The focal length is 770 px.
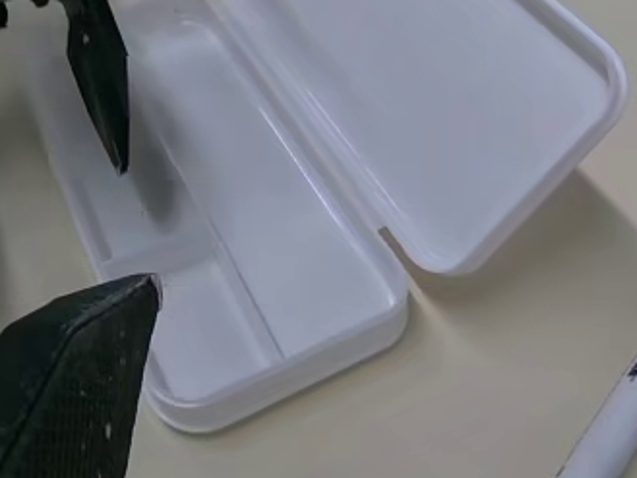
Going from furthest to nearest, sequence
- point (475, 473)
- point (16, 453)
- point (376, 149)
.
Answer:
point (376, 149) > point (475, 473) > point (16, 453)

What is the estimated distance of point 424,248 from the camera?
25.7 cm

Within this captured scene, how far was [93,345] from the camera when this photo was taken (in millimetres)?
81

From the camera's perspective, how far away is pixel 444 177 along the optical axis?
25.6 centimetres

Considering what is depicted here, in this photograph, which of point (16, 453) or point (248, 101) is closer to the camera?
point (16, 453)

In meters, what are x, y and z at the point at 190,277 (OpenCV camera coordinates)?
(-0.043, 0.013, 0.262)

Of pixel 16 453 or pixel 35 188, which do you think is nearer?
pixel 16 453

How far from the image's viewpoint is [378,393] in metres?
0.235

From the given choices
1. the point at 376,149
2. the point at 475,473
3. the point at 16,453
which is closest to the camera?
the point at 16,453

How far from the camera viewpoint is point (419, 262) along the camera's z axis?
25.5 centimetres

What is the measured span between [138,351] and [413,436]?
14.6 cm

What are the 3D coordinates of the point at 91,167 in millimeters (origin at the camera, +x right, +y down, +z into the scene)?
(-86, -27, 294)

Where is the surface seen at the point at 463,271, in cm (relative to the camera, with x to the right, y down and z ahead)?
(4.8, 1.1, 24.8)

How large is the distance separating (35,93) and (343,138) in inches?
5.21

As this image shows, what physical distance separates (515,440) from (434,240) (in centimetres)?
7.0

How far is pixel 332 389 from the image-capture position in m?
0.236

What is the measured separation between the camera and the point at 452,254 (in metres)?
0.249

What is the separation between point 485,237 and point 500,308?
0.027 meters

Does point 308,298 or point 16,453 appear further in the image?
point 308,298

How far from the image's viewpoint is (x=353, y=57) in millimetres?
293

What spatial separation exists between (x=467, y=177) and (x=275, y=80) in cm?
10.7

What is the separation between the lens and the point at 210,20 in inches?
13.60
